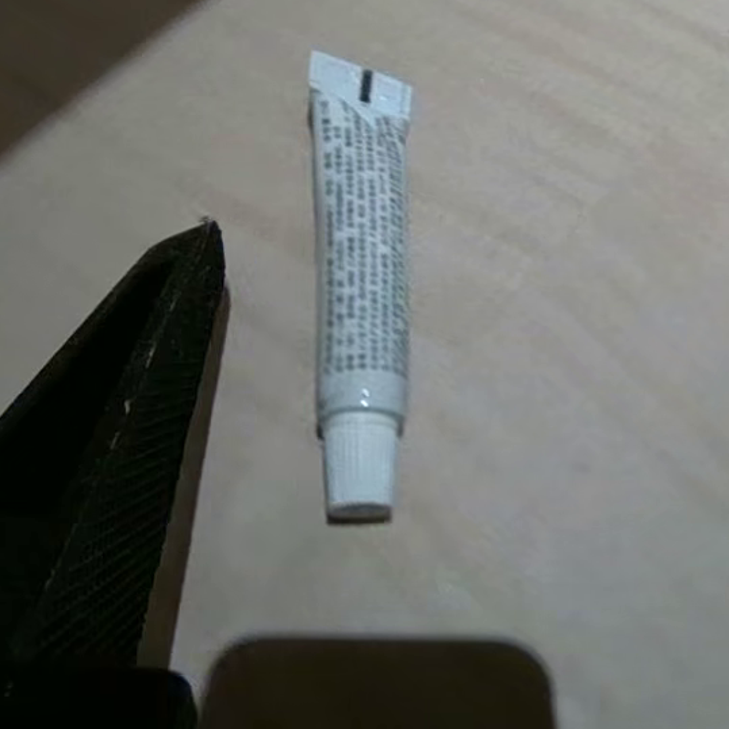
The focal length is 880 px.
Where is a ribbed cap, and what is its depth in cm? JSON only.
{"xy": [360, 467], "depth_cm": 11.6}
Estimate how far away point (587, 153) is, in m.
0.141
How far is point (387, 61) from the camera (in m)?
0.147
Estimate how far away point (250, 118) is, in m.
0.143
